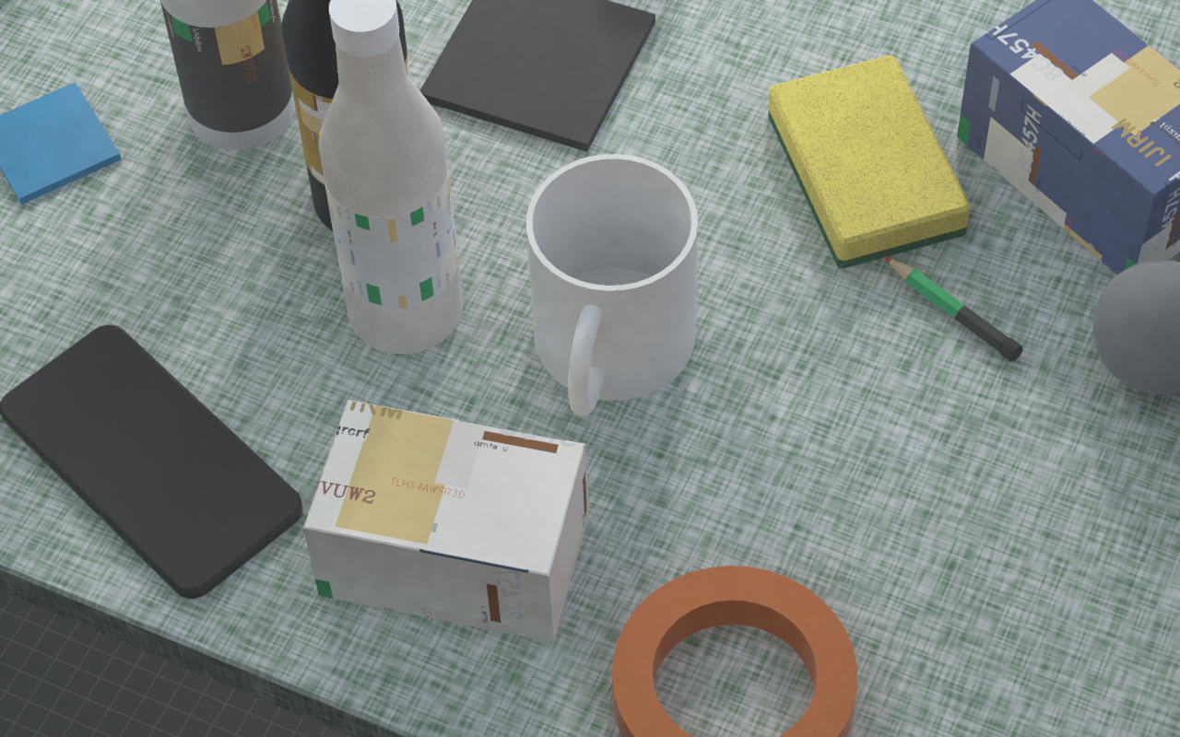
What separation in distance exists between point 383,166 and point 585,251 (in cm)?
16.2

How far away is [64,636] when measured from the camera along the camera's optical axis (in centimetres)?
196.2

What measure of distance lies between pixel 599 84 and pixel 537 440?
0.906 feet

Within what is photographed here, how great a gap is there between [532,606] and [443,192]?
20.5 centimetres

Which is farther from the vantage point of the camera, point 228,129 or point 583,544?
point 228,129

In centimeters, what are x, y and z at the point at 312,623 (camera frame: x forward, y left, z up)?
(124.7, 13.3, -12.2)

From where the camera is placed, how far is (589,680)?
4.022 ft

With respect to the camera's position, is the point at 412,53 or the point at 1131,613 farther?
the point at 412,53

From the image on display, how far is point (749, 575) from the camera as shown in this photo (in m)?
1.228

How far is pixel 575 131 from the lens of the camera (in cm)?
140.4

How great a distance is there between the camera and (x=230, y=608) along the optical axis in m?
1.252

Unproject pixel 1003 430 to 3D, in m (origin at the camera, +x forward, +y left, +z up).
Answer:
(1.299, -0.207, -0.031)

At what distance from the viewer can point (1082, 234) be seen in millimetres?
1355

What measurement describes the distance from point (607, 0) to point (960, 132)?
21.4 cm

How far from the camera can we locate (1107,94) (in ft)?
4.326

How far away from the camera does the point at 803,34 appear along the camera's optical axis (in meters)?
1.448

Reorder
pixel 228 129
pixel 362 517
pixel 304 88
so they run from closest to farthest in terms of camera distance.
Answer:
pixel 362 517 → pixel 304 88 → pixel 228 129
